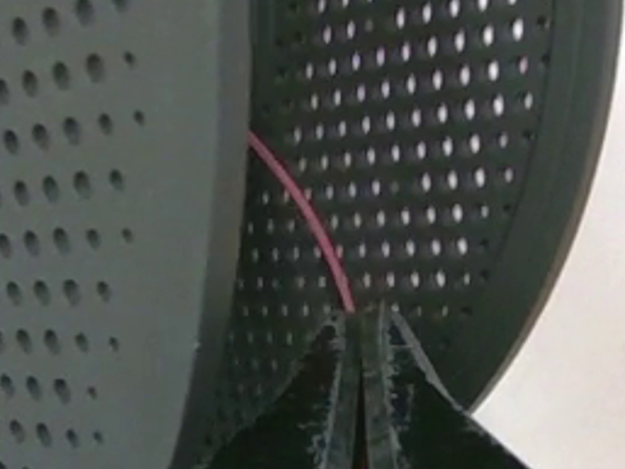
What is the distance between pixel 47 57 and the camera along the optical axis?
11.9 centimetres

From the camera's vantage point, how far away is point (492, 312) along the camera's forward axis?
0.159 m

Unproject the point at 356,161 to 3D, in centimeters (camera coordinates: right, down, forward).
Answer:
(0.7, -1.2, 16.8)

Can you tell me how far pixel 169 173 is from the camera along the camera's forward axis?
0.364ft

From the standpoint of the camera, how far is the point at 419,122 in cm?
16.0

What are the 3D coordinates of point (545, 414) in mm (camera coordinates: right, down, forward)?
(79, 60, 350)

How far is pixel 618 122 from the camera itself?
1.405ft

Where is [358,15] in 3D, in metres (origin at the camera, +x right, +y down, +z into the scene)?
(0.007, -0.034, 0.162)

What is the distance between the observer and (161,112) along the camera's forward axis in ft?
0.358

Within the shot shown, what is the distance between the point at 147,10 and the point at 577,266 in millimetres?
304

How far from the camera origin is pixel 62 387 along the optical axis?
0.133 metres

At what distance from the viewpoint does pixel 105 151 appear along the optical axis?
0.116 m

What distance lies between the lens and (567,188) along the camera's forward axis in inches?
5.78

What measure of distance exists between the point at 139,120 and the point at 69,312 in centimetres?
2.9
